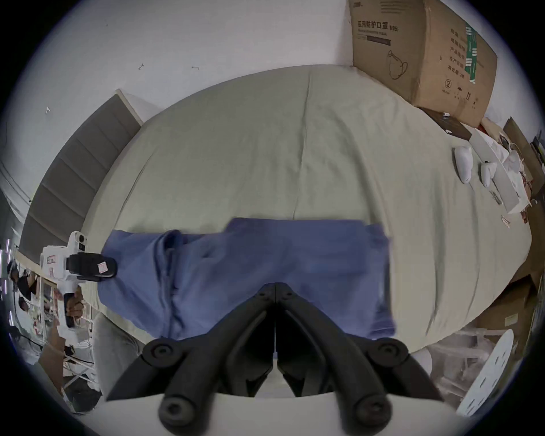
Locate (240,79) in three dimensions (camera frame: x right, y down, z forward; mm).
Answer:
(-176, -754, 664)

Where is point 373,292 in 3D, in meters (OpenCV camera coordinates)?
(0.110, 0.081, 0.144)

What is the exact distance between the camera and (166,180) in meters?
0.326

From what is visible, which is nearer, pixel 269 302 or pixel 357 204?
pixel 269 302

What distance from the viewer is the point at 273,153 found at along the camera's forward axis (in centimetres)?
28.2

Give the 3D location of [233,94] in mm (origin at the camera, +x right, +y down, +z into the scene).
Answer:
(-156, -494, 521)

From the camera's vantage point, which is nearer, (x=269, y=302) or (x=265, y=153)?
(x=269, y=302)

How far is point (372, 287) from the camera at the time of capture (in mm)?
146

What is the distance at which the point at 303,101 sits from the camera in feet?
1.215

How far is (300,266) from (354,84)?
0.656m

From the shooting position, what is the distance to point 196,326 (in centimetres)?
16.5

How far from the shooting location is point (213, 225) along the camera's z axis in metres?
0.236

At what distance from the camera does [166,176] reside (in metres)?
0.336

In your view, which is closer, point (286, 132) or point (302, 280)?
point (302, 280)

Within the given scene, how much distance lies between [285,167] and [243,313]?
0.764ft

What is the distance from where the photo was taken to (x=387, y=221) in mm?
182

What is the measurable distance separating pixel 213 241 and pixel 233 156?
0.178m

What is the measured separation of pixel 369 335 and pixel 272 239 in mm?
161

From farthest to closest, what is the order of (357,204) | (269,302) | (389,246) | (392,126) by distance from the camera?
(392,126) → (357,204) → (389,246) → (269,302)

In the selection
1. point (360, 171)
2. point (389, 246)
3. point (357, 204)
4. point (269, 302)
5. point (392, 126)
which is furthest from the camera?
point (392, 126)

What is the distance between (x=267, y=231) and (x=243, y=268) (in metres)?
0.056

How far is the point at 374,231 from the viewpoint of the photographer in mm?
179

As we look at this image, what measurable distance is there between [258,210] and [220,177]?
4.29 inches
